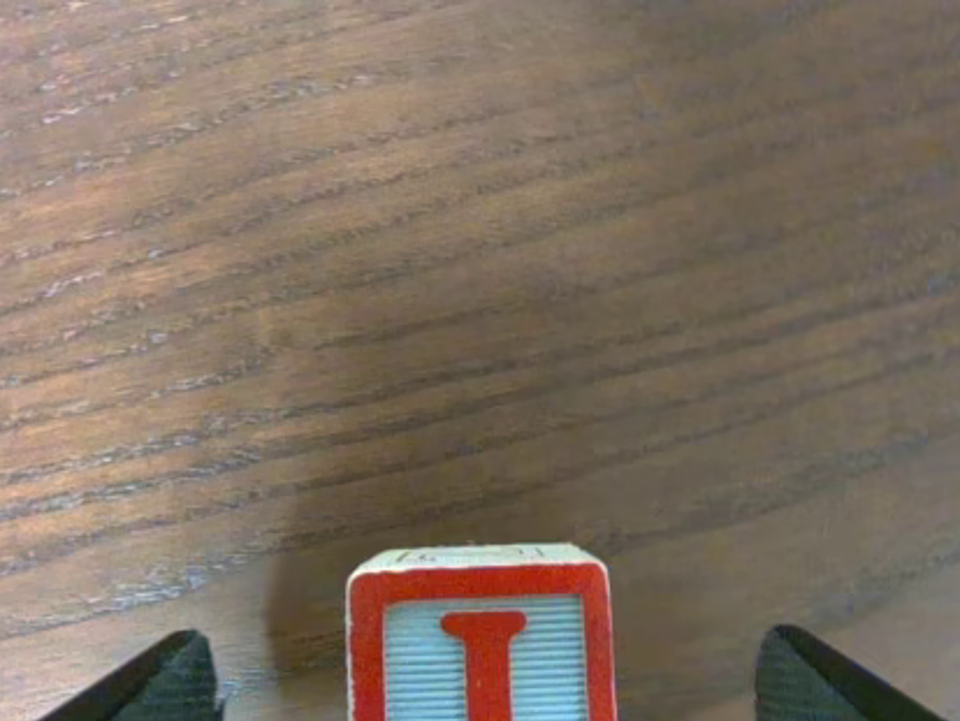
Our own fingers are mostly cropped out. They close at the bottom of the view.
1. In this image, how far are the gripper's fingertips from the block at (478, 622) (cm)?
The gap between the jaw tips and the block at (478, 622) is about 1.8 centimetres.
